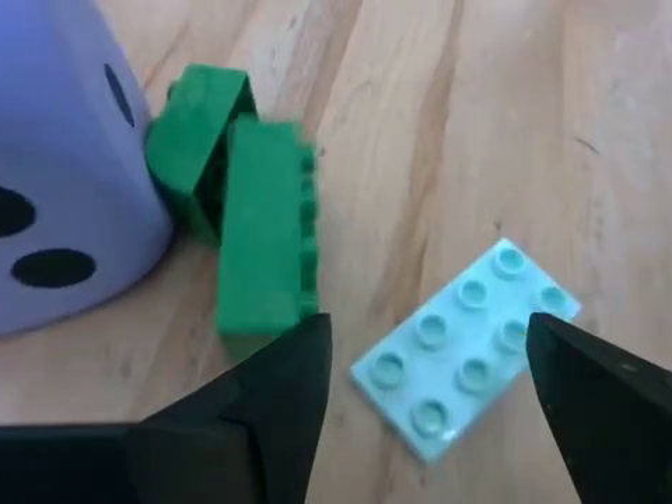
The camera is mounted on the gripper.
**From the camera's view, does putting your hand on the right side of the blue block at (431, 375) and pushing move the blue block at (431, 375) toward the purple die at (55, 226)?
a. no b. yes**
b. yes

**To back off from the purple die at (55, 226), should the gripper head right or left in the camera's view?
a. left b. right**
b. right

